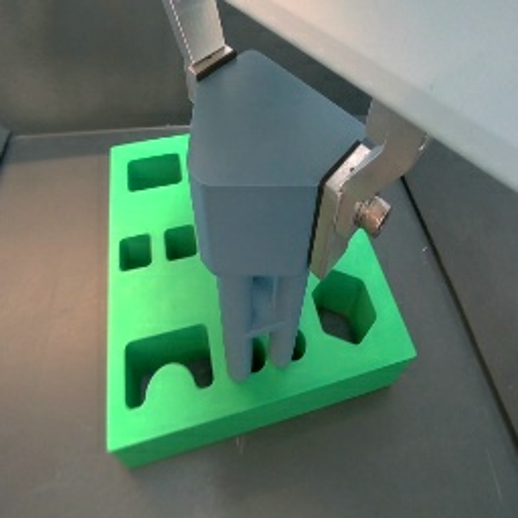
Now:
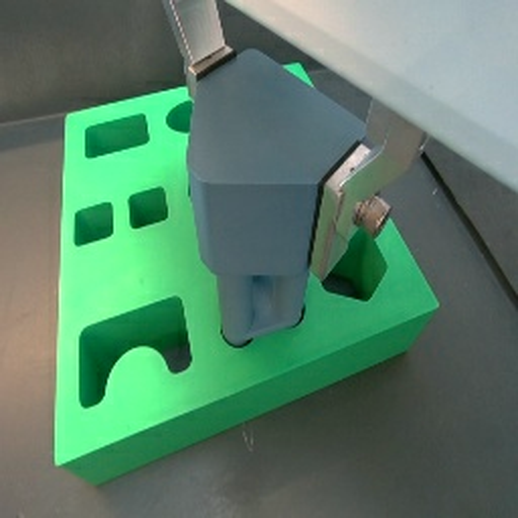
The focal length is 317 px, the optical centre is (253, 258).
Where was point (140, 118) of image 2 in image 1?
[174, 157]
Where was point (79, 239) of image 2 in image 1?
[123, 266]
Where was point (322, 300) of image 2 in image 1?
[320, 340]
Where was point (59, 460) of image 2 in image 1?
[110, 448]
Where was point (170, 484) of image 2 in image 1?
[189, 474]
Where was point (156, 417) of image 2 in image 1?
[185, 422]
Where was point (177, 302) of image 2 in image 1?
[203, 329]
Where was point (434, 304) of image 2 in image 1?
[412, 353]
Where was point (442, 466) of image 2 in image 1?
[409, 486]
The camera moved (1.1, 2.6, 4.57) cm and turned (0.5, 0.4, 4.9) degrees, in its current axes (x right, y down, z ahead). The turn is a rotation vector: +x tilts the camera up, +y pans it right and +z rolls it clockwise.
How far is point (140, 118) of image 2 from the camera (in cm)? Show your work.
In image 1: (174, 157)
Lens distortion: small, but non-square pixels can throw off triangulation
Estimated depth ≈ 28.8 cm
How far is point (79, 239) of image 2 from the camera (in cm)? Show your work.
In image 1: (123, 266)
Lens distortion: small
Without the rotation = (123, 266) rotated by (-0.5, -0.4, -4.9) degrees = (122, 280)
Disparity in x = 122 − 79 = 43 px
Pixels from centre = 122 − 253 = -131 px
Depth = (focal length × move right − pixels from centre × move ahead) / disparity = (317 × 1.1 − (-131) × 4.57) / 43 = (348.7 − (-598.67)) / 43 = 947.37 / 43 = 22.0 cm
